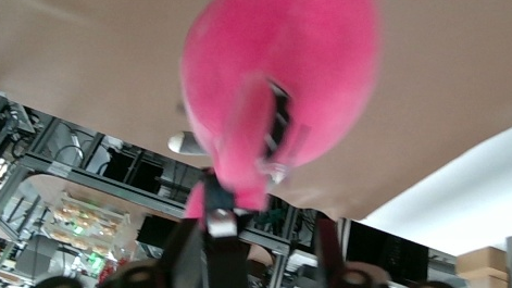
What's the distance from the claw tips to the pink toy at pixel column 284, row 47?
The fingertips are 157 millimeters from the pink toy at pixel column 284, row 47.
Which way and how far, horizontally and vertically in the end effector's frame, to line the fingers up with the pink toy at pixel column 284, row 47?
Aligning the claw with the pink toy at pixel column 284, row 47 in gripper coordinates takes 10 millimeters to the right and 88 millimeters up.
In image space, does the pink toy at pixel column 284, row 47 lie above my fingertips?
Yes.
